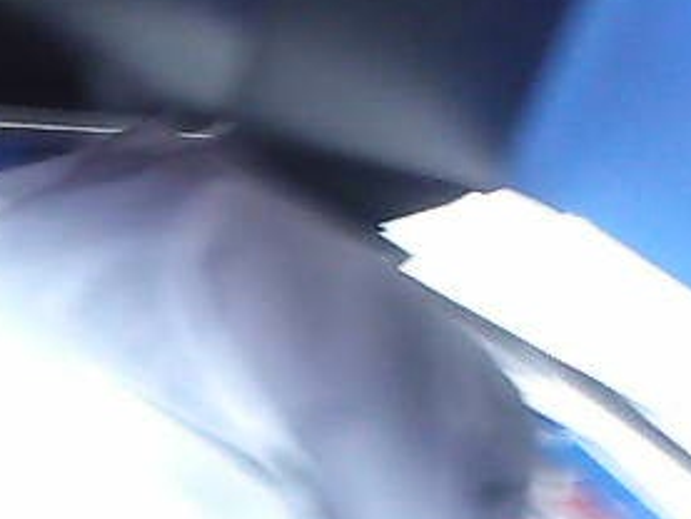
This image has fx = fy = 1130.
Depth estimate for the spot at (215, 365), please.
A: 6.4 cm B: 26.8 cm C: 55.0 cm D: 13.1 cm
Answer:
C
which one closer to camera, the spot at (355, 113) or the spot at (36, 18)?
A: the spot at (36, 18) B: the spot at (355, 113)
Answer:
A
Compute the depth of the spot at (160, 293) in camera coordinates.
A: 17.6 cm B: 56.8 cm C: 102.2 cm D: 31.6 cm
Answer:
B
